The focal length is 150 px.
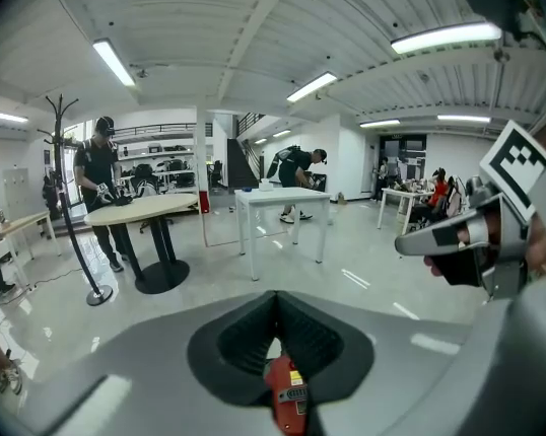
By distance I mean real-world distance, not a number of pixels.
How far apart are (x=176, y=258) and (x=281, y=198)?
1364mm

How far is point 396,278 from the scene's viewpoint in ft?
3.869

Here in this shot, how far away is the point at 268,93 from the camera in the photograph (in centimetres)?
297.9

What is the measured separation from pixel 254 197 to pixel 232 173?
521.2 centimetres

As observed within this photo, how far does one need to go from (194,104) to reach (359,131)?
471.0 centimetres

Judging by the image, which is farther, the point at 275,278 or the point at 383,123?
the point at 383,123

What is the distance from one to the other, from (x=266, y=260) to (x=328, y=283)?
0.664 m

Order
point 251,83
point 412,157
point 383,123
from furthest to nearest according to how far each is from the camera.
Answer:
point 412,157, point 383,123, point 251,83

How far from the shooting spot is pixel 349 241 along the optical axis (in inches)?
77.40

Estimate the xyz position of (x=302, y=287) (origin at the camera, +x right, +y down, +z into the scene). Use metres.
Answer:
(0.244, 0.573, 1.180)

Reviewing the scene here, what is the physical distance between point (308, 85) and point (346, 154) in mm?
2705

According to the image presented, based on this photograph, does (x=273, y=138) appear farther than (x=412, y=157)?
Yes

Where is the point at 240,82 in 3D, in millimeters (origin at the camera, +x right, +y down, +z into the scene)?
(-672, -2710, 2476)

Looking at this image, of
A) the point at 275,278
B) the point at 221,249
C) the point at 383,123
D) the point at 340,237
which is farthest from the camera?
the point at 383,123

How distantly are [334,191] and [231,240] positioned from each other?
3521 millimetres

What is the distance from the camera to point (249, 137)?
5964 mm

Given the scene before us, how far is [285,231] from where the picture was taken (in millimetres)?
2311

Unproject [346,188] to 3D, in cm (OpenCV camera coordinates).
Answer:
(227.8, -94.1, 444.7)

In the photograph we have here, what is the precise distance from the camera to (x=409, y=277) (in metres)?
1.159

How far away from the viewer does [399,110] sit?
2669 millimetres

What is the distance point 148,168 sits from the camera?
2.650 m

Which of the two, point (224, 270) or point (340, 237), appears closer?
point (224, 270)

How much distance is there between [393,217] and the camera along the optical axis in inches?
121.41
